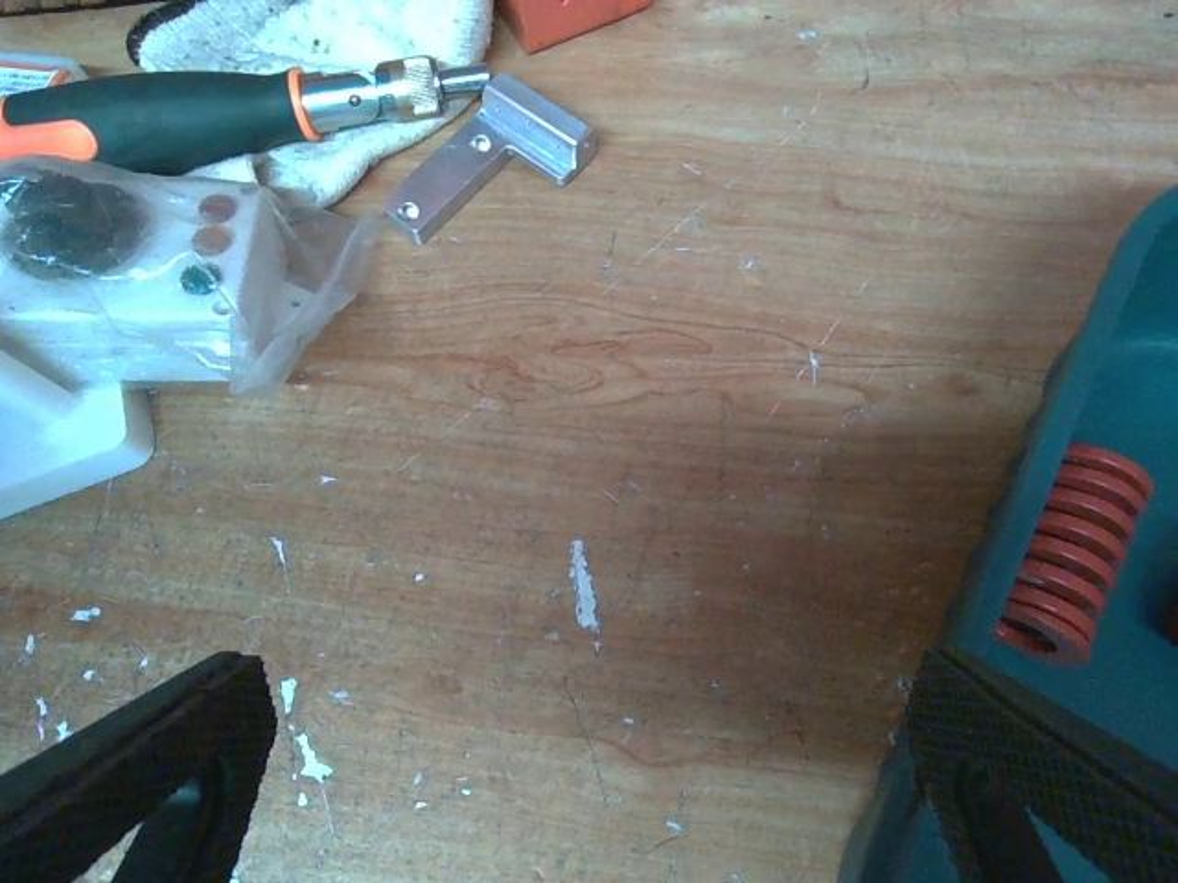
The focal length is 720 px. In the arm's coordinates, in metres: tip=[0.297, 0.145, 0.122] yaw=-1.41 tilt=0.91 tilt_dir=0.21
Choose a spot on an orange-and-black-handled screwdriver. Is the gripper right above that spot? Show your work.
Orange-and-black-handled screwdriver: at (170, 120)
Spot straight below the gripper: (621, 731)
Gap right in the image: about -0.159 m
Gap up in the image: about 0.202 m
Image right, in the arm's axes = (cos(yaw), sin(yaw)) = (cos(-1.41), sin(-1.41)) = (0.160, -0.987)
Image up, in the arm's axes = (-sin(yaw), cos(yaw)) = (0.987, 0.160)
Move = gap right * image right + gap up * image up = -0.159 * (0.160, -0.987) + 0.202 * (0.987, 0.160) = (0.174, 0.189) m
New position = tip + move = (0.297, 0.145) + (0.174, 0.189) = (0.471, 0.334) m
Length of the move = sqrt(0.174^2 + 0.189^2) = 0.257 m
Lined up (within 0.02 m)? 0.257 >= 0.02, so no
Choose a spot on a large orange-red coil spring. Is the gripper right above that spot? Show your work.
Large orange-red coil spring: at (1101, 492)
Spot straight below the gripper: (621, 731)
Gap right in the image: about 0.123 m
Gap up in the image: about 0.054 m
Image right, in the arm's axes = (cos(yaw), sin(yaw)) = (cos(-1.41), sin(-1.41)) = (0.160, -0.987)
Image up, in the arm's axes = (-sin(yaw), cos(yaw)) = (0.987, 0.160)
Move = gap right * image right + gap up * image up = 0.123 * (0.160, -0.987) + 0.054 * (0.987, 0.160) = (0.073, -0.113) m
New position = tip + move = (0.297, 0.145) + (0.073, -0.113) = (0.370, 0.032) m
Length of the move = sqrt(0.073^2 + (-0.113)^2) = 0.135 m
Lined up (within 0.02 m)? 0.135 >= 0.02, so no
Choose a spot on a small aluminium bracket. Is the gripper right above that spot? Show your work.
Small aluminium bracket: at (518, 120)
Spot straight below the gripper: (621, 731)
Gap right in the image: about -0.034 m
Gap up in the image: about 0.210 m
Image right, in the arm's axes = (cos(yaw), sin(yaw)) = (cos(-1.41), sin(-1.41)) = (0.160, -0.987)
Image up, in the arm's axes = (-sin(yaw), cos(yaw)) = (0.987, 0.160)
Move = gap right * image right + gap up * image up = -0.034 * (0.160, -0.987) + 0.210 * (0.987, 0.160) = (0.202, 0.067) m
New position = tip + move = (0.297, 0.145) + (0.202, 0.067) = (0.499, 0.212) m
Length of the move = sqrt(0.202^2 + 0.067^2) = 0.213 m
Lined up (within 0.02 m)? 0.213 >= 0.02, so no
